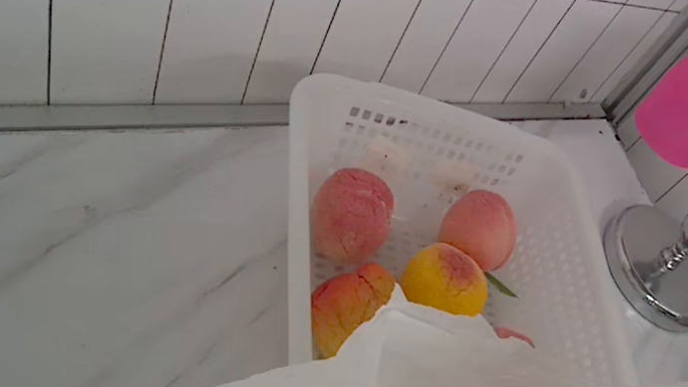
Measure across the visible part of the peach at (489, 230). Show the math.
Real size ≈ 6.1 cm
Opposite edges: (453, 206), (514, 247)
Size in the image = √((514 − 453)² + (247 − 206)²) = 73 px
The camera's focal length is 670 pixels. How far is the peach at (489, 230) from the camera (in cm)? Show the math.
Depth = focal length × real size / size in the image = 670 × 6.1 / 73 = 56.0 cm
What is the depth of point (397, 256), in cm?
58.3
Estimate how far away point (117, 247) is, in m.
0.463
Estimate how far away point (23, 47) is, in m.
0.466
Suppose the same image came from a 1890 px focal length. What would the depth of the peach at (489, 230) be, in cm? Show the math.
Depth = focal length × real size / size in the image = 1890 × 6.1 / 73 = 157.9 cm
